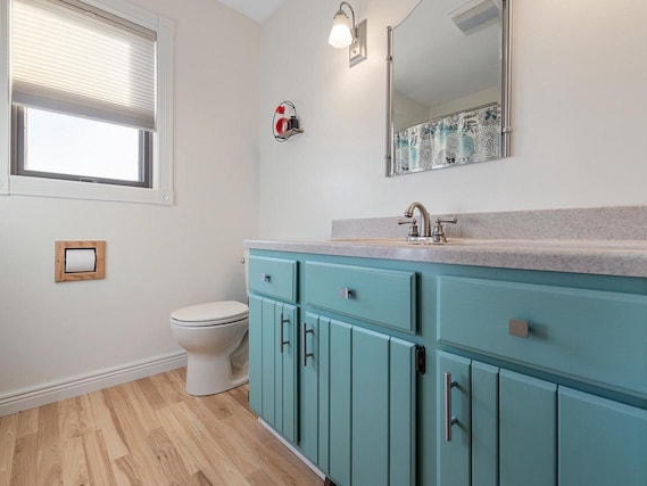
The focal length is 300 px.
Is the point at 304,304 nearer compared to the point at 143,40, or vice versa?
the point at 304,304

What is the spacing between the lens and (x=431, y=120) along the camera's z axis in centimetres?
130

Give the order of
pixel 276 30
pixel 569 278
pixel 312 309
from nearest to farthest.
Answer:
pixel 569 278 → pixel 312 309 → pixel 276 30

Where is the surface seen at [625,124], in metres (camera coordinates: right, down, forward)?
(0.87, -0.34, 0.88)

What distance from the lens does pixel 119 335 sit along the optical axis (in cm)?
175

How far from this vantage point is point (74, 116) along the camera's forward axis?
5.33 feet

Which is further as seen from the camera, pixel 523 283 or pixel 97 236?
pixel 97 236

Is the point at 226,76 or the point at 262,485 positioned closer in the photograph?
the point at 262,485

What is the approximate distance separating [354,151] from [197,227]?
1.20 metres

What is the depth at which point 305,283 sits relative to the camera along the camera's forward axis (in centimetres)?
105

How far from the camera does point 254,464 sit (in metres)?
1.15

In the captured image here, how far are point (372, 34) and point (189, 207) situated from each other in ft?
4.95

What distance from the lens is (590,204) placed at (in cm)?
93

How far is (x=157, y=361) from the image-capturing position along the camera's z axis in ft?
6.18

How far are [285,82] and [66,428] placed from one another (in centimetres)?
231

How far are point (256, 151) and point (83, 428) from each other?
1.95m

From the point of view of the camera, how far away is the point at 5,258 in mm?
1418

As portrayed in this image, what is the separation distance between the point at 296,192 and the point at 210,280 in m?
0.88

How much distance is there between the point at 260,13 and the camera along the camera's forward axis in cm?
220

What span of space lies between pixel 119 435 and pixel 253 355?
27.6 inches

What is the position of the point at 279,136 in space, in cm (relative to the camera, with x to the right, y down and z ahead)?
(-31, -74, 203)

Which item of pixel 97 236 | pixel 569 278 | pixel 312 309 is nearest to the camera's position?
pixel 569 278

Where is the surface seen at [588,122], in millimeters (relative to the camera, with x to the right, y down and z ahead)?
(815, -372, 937)
